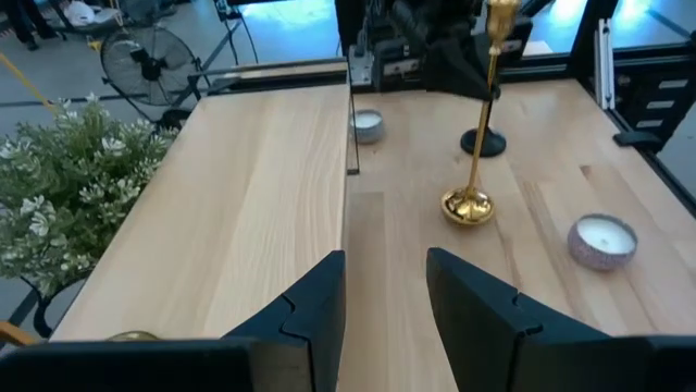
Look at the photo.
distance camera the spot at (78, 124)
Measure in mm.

321mm.

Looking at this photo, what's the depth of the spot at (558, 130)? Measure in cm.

56.9cm.

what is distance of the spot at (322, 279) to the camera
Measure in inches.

3.3in.

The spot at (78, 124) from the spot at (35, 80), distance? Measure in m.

3.807m.

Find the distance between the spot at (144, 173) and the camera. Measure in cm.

34.2cm.

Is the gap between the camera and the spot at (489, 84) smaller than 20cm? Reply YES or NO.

NO.

